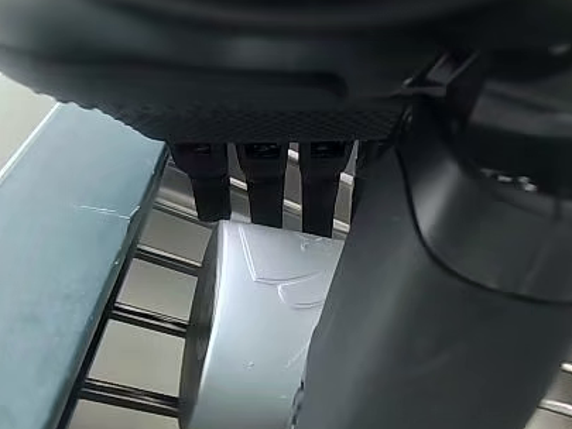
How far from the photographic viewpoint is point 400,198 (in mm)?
60

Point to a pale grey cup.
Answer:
(247,328)

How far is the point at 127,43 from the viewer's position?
2.11 inches

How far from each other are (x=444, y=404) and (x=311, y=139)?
0.053 metres

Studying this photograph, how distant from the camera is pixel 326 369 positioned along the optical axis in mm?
76

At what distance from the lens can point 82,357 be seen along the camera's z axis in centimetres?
8.6

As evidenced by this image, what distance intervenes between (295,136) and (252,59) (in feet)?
0.103

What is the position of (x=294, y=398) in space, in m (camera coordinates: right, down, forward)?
(0.002, 0.046, 0.106)

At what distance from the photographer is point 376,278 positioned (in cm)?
6.4

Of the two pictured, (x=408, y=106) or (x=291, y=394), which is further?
(x=291, y=394)

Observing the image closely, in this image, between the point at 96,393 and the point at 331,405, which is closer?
the point at 331,405

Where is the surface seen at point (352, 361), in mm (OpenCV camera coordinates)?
(11, 24, 69)

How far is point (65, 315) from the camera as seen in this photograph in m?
0.097

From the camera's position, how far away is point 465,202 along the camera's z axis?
0.174 feet

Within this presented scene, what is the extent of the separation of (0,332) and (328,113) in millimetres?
72

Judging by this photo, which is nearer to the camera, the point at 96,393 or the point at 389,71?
the point at 389,71

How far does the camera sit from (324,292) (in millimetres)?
126
